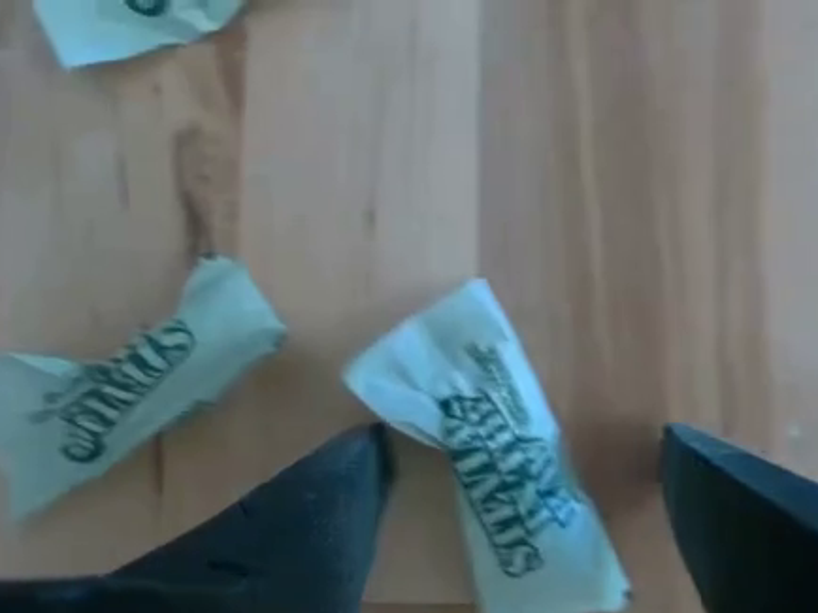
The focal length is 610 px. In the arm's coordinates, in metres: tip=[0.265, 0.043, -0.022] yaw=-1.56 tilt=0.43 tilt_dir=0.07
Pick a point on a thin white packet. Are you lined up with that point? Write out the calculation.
Thin white packet: pixel (441, 378)
Where the gripper would land: (532, 445)
Gap right in the image ≈ -0.016 m
Gap up in the image ≈ 0.012 m
Image right, in the arm's axes = (cos(yaw), sin(yaw)) = (cos(-1.56), sin(-1.56)) = (0.011, -1.000)
Image up, in the arm's axes = (-sin(yaw), cos(yaw)) = (1.000, 0.011)
Move = gap right × image right + gap up × image up = -0.016 × (0.011, -1.000) + 0.012 × (1.000, 0.011) = (0.012, 0.016) m
New position = tip + move = (0.265, 0.043) + (0.012, 0.016) = (0.277, 0.059) m
Distance to move = √(0.012² + 0.016²) = 0.02000 m
Lined up (within 0.02 m)? 0.02000 ≥ 0.02, so no
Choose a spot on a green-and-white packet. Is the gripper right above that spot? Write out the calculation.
Green-and-white packet: pixel (134, 31)
Where the gripper would land: (532, 445)
Gap right in the image ≈ -0.072 m
Gap up in the image ≈ 0.076 m
Image right, in the arm's axes = (cos(yaw), sin(yaw)) = (cos(-1.56), sin(-1.56)) = (0.011, -1.000)
Image up, in the arm's axes = (-sin(yaw), cos(yaw)) = (1.000, 0.011)
Move = gap right × image right + gap up × image up = -0.072 × (0.011, -1.000) + 0.076 × (1.000, 0.011) = (0.075, 0.073) m
New position = tip + move = (0.265, 0.043) + (0.075, 0.073) = (0.340, 0.116) m
Distance to move = √(0.075² + 0.073²) = 0.105 m
Lined up (within 0.02 m)? 0.105 ≥ 0.02, so no
